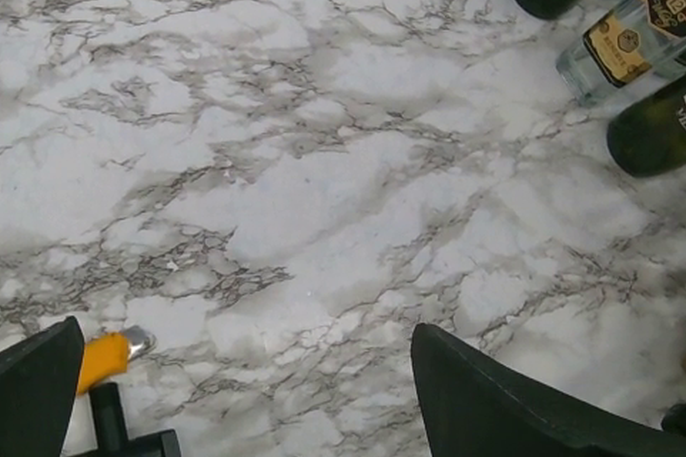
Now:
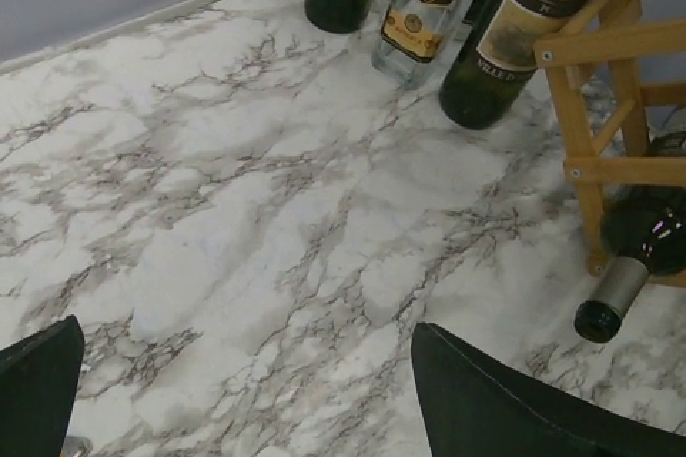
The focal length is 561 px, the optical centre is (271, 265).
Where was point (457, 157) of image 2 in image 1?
[601, 197]
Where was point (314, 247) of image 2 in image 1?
[429, 233]
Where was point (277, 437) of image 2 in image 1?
[329, 404]
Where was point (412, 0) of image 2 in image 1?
[638, 15]
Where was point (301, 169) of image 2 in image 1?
[445, 148]
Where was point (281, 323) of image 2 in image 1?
[372, 296]
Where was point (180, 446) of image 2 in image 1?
[237, 377]
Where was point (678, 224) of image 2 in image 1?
out of view
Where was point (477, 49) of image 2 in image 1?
[684, 97]
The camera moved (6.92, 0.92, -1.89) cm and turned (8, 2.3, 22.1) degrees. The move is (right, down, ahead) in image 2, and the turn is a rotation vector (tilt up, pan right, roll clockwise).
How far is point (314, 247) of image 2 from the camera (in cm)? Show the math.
Same point in image 1: (429, 233)
Lens distortion: small
With the camera's turn undone = (429, 233) rotated by (-8, -2.3, -22.1) degrees = (396, 257)
Shift in x = 396 - 314 = 82 px
Pixels from centre = 396 - 271 = 125 px
Depth = (focal length * move right - pixels from centre * move ahead) / shift = (561 * 6.92 - 125 * (-1.89)) / 82 = (3882.12 - (-236.25)) / 82 = 4118.37 / 82 = 50.2 cm
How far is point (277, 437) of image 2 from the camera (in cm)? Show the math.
Same point in image 1: (329, 404)
Lens distortion: small
With the camera's turn undone = (329, 404) rotated by (-8, -2.3, -22.1) degrees = (374, 458)
Shift in x = 374 - 277 = 97 px
Pixels from centre = 374 - 271 = 103 px
Depth = (focal length * move right - pixels from centre * move ahead) / shift = (561 * 6.92 - 103 * (-1.89)) / 97 = (3882.12 - (-194.67)) / 97 = 4076.79 / 97 = 42.0 cm
